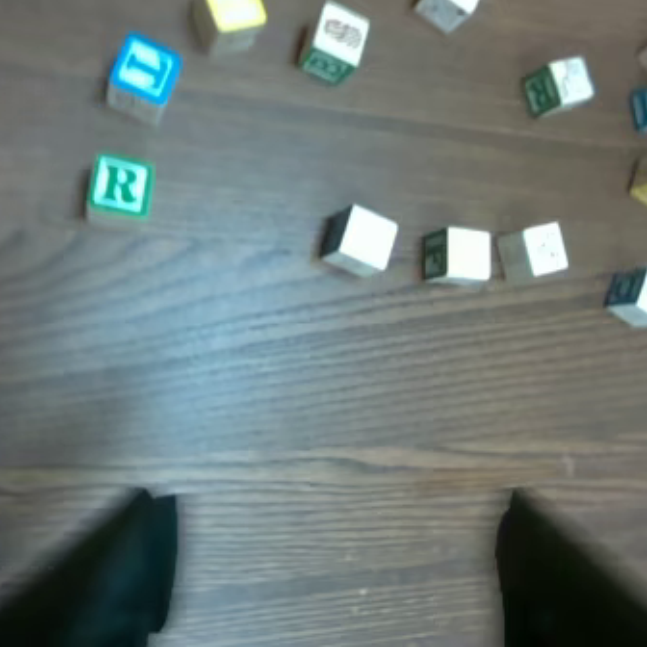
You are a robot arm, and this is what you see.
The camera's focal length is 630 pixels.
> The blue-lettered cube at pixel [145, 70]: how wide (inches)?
Approximately 1.2 inches
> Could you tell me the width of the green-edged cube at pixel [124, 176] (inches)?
Approximately 1.2 inches
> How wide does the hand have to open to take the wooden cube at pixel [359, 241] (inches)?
Approximately 1.6 inches
